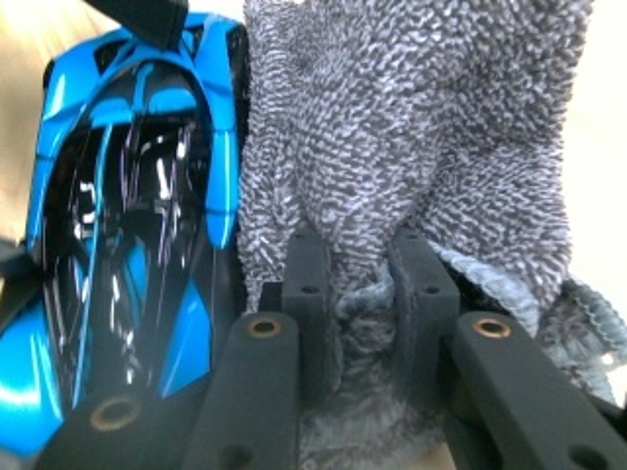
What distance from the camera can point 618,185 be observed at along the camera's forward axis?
0.123 metres

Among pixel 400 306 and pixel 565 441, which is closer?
pixel 565 441

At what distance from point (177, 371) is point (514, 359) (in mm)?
67

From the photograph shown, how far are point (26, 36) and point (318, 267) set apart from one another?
189 millimetres

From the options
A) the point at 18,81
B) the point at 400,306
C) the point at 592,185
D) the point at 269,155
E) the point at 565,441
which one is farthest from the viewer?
the point at 18,81

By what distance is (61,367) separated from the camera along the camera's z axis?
0.097m

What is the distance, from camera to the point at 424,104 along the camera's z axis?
0.250 feet

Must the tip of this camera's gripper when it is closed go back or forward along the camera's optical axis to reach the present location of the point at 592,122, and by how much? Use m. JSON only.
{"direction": "forward", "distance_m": 0.018}

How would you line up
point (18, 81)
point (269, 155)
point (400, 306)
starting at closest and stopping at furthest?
point (400, 306) < point (269, 155) < point (18, 81)

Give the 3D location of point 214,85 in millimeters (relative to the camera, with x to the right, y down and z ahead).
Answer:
(-29, -44, 126)

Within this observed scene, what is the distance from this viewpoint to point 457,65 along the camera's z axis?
7.6 cm

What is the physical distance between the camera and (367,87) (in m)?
0.075

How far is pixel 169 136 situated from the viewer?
0.113 metres

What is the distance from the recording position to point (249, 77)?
124mm

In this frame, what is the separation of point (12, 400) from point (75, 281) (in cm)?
2.8

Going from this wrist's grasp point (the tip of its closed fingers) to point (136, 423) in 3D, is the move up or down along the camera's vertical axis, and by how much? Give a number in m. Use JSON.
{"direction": "down", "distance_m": 0.017}

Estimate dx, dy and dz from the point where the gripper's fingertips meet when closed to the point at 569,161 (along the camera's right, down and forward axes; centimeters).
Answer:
(6.8, -2.9, 1.5)

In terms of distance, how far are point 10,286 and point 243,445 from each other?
91 millimetres

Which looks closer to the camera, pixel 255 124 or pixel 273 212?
pixel 273 212

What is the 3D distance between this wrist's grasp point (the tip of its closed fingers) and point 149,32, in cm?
9.4

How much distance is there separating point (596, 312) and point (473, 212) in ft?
0.107

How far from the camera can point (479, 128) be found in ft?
0.272

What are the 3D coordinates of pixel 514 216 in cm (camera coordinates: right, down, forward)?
(3.8, -0.4, 7.9)

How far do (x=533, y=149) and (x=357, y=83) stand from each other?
0.124 ft

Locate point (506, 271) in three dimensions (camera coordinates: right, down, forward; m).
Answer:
(0.036, 0.007, 0.078)

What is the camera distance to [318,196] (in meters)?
0.080

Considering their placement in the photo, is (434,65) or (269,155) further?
(269,155)
